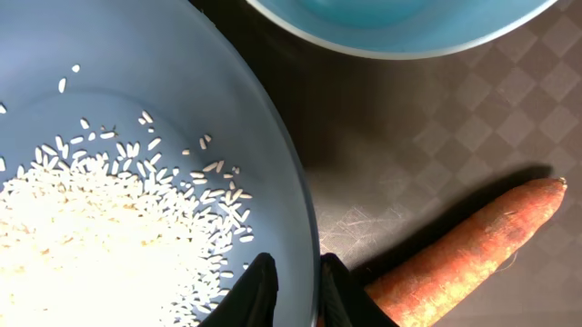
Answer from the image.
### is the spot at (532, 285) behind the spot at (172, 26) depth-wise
Yes.

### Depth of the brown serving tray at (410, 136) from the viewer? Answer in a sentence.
The depth of the brown serving tray at (410, 136) is 0.125 m.

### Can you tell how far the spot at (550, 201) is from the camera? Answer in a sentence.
The spot at (550, 201) lies at roughly 0.116 m from the camera.

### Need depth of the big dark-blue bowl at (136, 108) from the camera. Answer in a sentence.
The estimated depth of the big dark-blue bowl at (136, 108) from the camera is 0.125 m.

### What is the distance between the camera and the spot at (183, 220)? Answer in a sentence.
The depth of the spot at (183, 220) is 0.131 m.

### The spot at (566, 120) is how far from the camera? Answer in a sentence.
In camera coordinates, the spot at (566, 120) has a depth of 0.121 m.

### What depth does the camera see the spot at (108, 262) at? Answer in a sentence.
In this image, the depth of the spot at (108, 262) is roughly 0.132 m.

